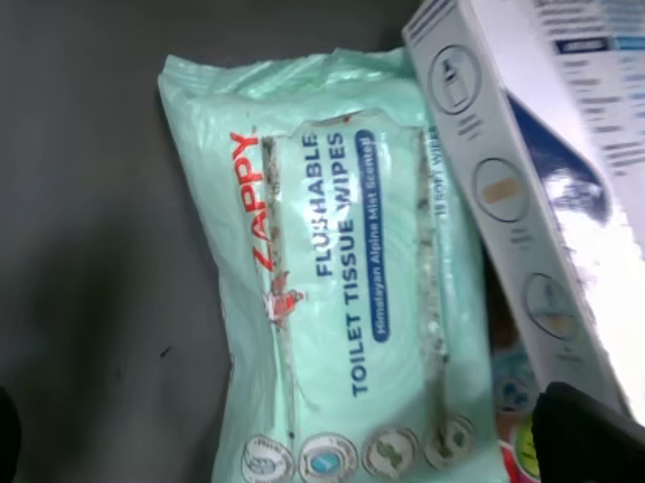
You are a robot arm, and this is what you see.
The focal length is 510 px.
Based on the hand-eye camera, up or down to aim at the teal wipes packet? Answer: down
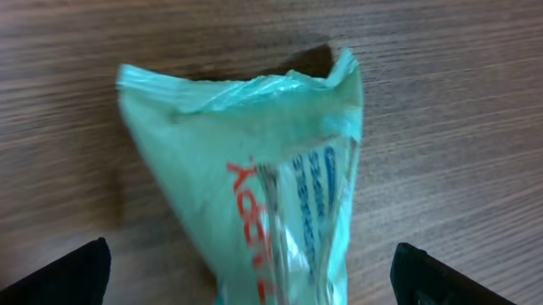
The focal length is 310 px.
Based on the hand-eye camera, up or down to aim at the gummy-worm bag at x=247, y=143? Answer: up
